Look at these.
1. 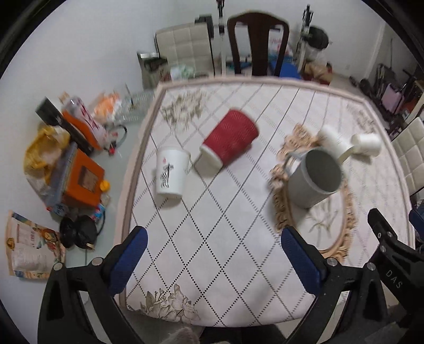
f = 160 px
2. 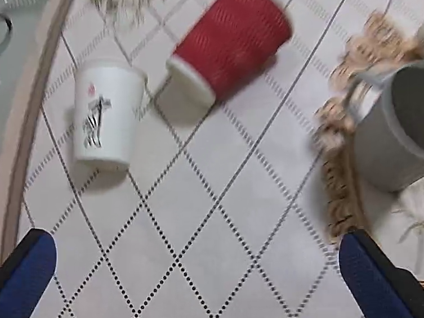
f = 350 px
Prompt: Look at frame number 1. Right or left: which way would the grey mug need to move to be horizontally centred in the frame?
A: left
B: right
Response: A: left

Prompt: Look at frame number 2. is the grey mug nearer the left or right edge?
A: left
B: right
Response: B: right

